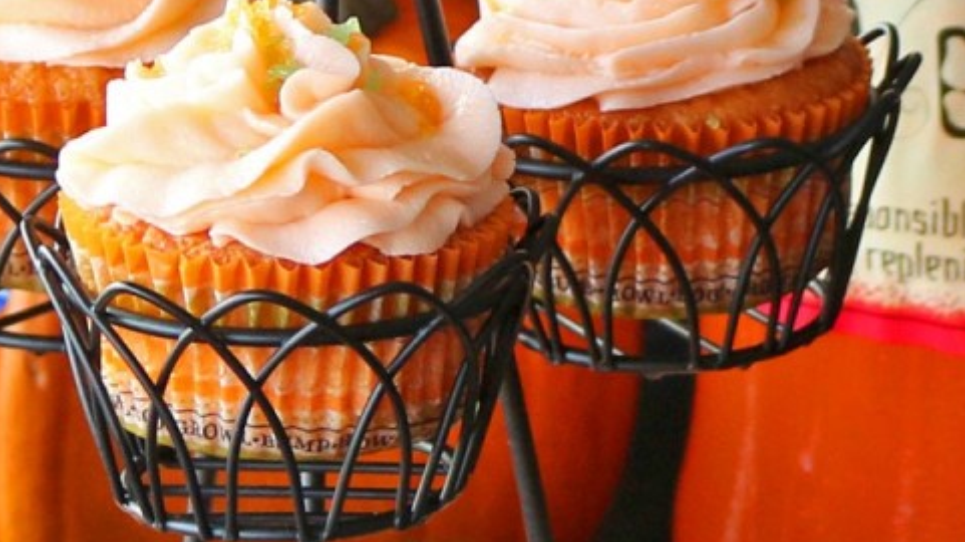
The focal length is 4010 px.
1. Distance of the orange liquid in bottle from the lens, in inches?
33.3 inches.
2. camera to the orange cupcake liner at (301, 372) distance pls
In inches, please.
24.2 inches.
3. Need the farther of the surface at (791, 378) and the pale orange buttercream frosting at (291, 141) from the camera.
The surface at (791, 378).
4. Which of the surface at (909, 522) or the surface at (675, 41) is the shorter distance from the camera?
The surface at (675, 41).
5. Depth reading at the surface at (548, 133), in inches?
26.1 inches.
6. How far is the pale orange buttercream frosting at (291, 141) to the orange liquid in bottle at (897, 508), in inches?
10.9 inches.
